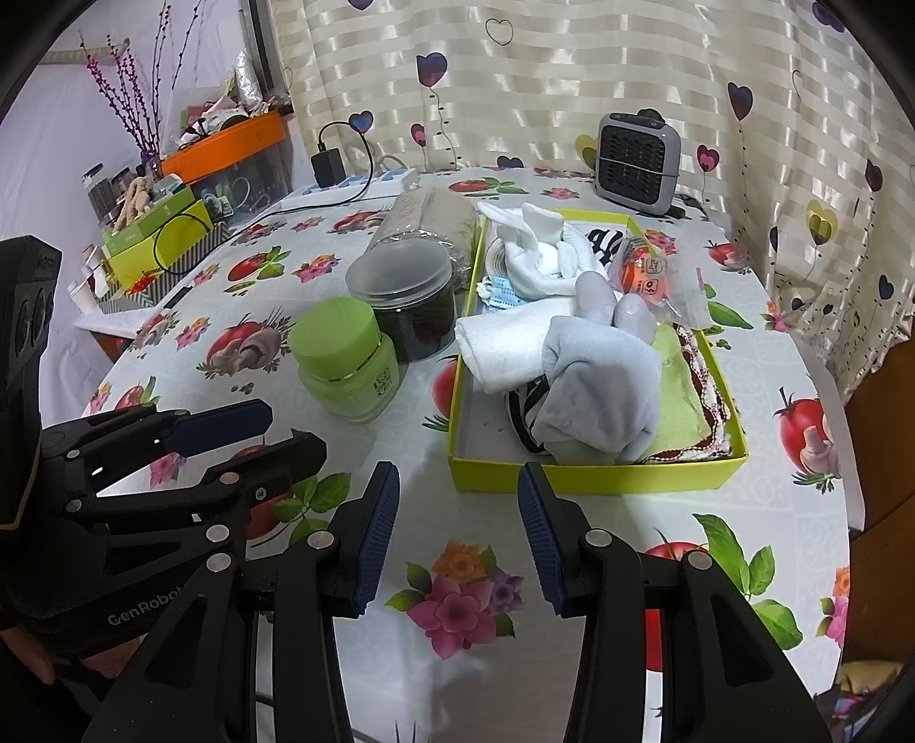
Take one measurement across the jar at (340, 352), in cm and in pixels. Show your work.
True size ≈ 7.5 cm
Opposite edges: (312, 307), (379, 413)
Apparent size = √((379 − 312)² + (413 − 307)²) = 125 px
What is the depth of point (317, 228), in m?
0.45
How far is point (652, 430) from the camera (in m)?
0.14
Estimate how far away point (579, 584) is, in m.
0.07
